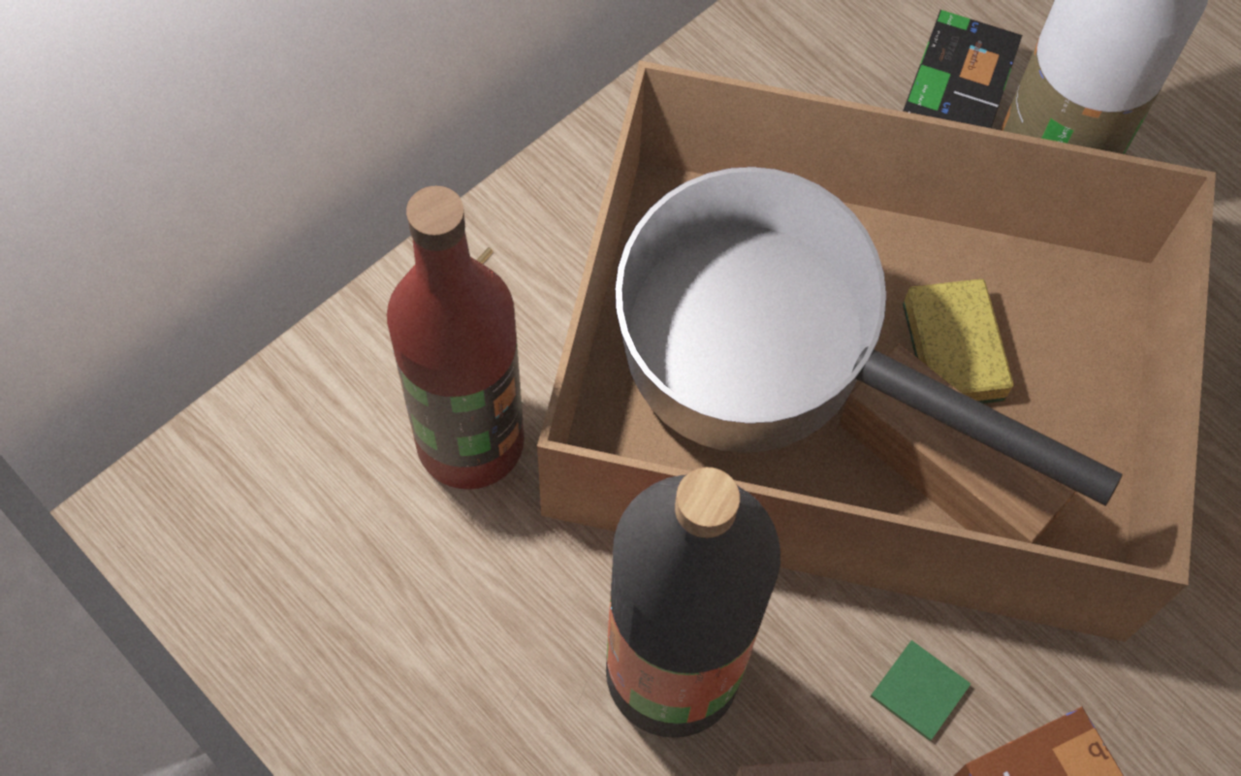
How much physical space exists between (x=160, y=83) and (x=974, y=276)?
1.939 feet

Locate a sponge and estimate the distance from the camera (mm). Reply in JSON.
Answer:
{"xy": [959, 338], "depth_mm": 1116}

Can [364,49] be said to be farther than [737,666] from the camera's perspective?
Yes

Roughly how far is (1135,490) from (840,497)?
20.3 centimetres

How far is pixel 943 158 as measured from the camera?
111.7 centimetres

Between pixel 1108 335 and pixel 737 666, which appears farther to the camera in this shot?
pixel 1108 335

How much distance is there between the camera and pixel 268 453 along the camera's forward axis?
43.16 inches

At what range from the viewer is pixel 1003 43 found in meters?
1.175

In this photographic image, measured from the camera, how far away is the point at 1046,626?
105.7 cm

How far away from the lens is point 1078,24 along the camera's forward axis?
1.000 m

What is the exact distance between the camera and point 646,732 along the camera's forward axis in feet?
3.344

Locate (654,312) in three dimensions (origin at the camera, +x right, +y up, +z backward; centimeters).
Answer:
(2.4, 5.2, -109.3)

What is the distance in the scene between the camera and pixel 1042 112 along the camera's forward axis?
1081 mm

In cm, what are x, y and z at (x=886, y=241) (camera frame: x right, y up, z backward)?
(19.9, 11.0, -117.9)

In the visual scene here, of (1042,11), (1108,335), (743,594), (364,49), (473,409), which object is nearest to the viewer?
(743,594)

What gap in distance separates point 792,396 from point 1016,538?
175mm

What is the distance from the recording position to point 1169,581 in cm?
94.6

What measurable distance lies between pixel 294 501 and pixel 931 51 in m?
0.566

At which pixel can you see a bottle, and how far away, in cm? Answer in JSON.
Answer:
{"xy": [456, 350], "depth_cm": 91.1}
